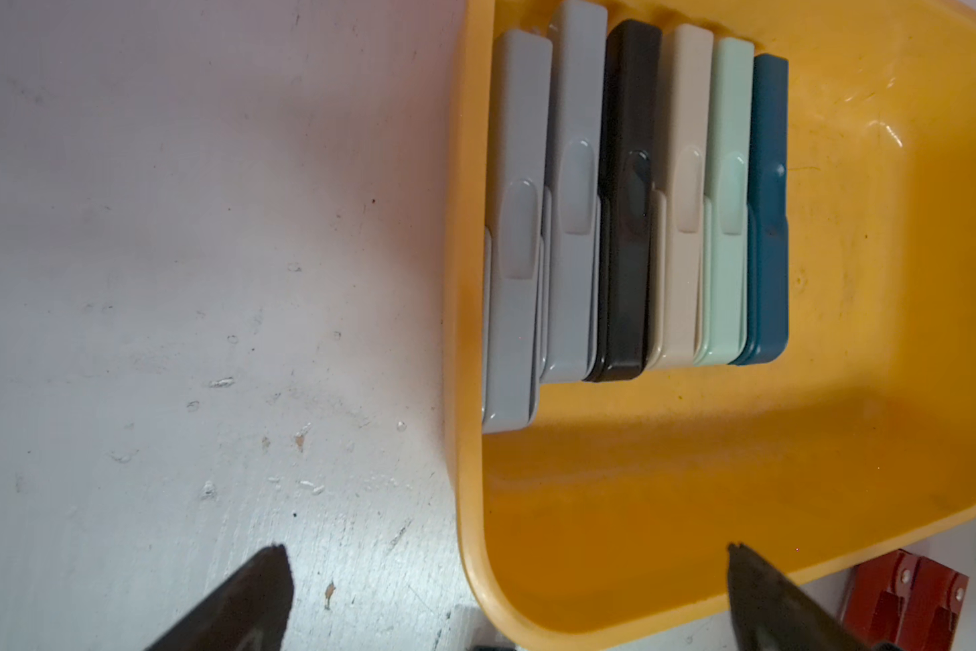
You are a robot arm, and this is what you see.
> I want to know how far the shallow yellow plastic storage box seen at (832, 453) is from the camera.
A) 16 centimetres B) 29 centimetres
B)
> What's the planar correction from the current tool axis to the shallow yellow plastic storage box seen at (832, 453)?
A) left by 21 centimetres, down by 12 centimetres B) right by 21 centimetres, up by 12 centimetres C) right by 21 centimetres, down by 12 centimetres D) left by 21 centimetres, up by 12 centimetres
C)
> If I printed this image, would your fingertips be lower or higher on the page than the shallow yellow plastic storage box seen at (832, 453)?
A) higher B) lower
B)
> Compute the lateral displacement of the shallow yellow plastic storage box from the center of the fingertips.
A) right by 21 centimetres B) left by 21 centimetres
A)
